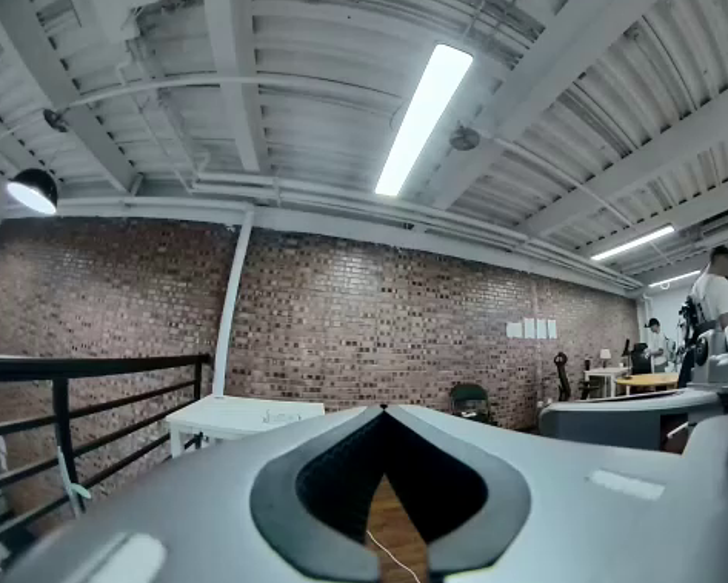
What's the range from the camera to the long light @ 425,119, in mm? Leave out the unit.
1105

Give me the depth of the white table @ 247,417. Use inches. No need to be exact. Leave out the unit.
43

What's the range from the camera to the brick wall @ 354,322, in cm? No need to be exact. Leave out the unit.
244

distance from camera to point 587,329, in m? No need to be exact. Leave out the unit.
3.31

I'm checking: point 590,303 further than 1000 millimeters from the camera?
Yes

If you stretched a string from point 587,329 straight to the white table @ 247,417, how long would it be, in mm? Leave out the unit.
5378

